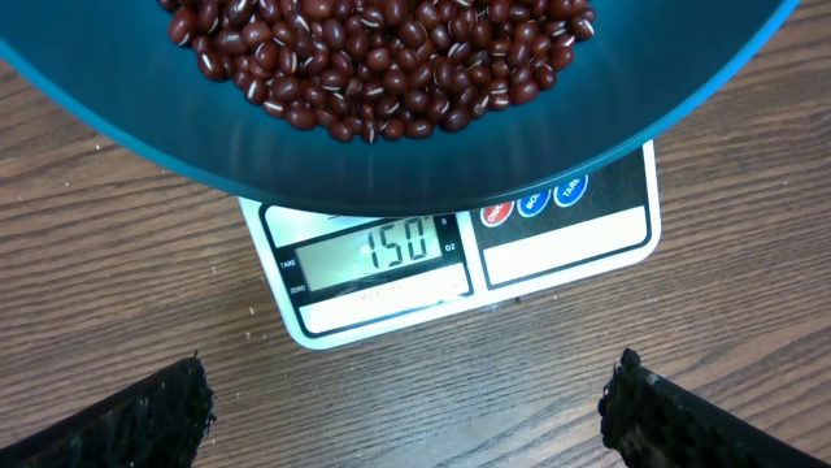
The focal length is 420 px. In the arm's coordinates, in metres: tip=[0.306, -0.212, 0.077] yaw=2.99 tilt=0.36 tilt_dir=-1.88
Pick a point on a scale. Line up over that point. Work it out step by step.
Scale: at (370, 274)
Spot straight below the gripper: (404, 304)
Gap right in the image ≈ -0.013 m
Gap up in the image ≈ 0.012 m
Image right, in the arm's axes = (cos(yaw), sin(yaw)) = (cos(2.99), sin(2.99)) = (-0.989, 0.151)
Image up, in the arm's axes = (-sin(yaw), cos(yaw)) = (-0.151, -0.989)
Move = gap right · image right + gap up · image up = -0.013 · (-0.989, 0.151) + 0.012 · (-0.151, -0.989) = (0.011, -0.014) m
Goal = tip + move = (0.306, -0.212) + (0.011, -0.014) = (0.317, -0.226) m
Distance to move = √(0.011² + (-0.014)²) = 0.018 m
Lined up before the move (within 0.02 m)? 0.018 < 0.02, so yes
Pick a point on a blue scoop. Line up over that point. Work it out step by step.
Blue scoop: at (91, 50)
Spot straight below the gripper: (404, 304)
Gap right in the image ≈ -0.064 m
Gap up in the image ≈ 0.070 m
Image right, in the arm's axes = (cos(yaw), sin(yaw)) = (cos(2.99), sin(2.99)) = (-0.989, 0.151)
Image up, in the arm's axes = (-sin(yaw), cos(yaw)) = (-0.151, -0.989)
Move = gap right · image right + gap up · image up = -0.064 · (-0.989, 0.151) + 0.070 · (-0.151, -0.989) = (0.053, -0.079) m
Goal = tip + move = (0.306, -0.212) + (0.053, -0.079) = (0.359, -0.291) m
Distance to move = √(0.053² + (-0.079)²) = 0.095 m
Lined up before the move (within 0.02 m)? 0.095 ≥ 0.02, so no
